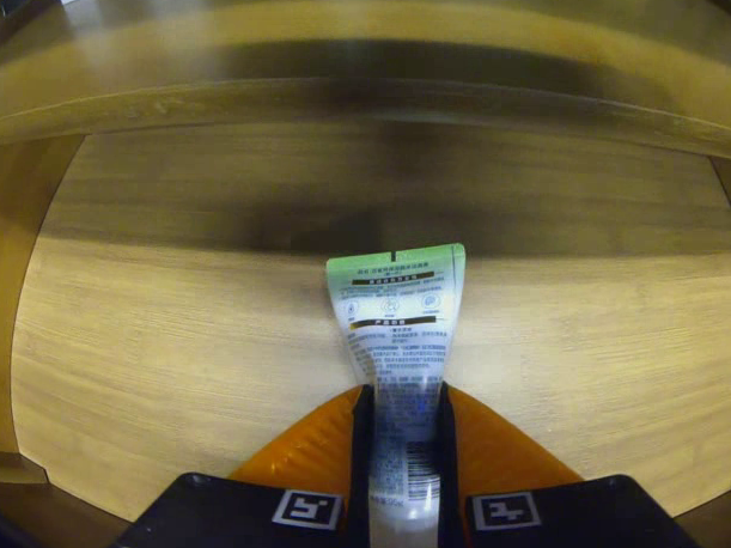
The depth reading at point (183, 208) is 204mm.
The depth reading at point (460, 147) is 211mm.
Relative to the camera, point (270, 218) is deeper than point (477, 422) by 85mm.
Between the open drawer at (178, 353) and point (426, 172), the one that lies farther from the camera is point (426, 172).
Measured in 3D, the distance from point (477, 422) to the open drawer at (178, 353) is 140mm.
